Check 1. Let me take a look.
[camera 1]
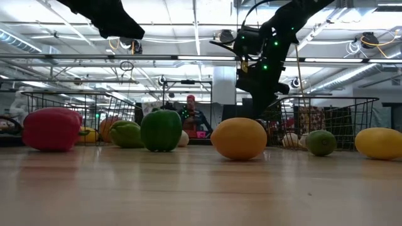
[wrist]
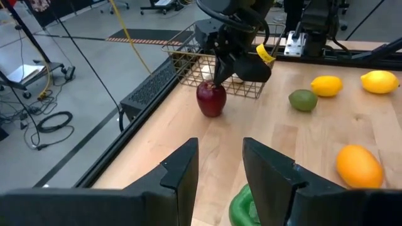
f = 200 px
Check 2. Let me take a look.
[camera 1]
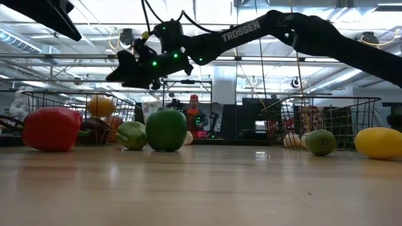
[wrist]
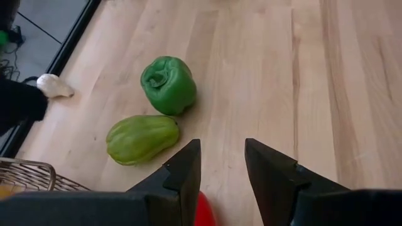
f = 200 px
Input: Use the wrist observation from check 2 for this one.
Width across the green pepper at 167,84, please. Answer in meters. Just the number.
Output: 0.068
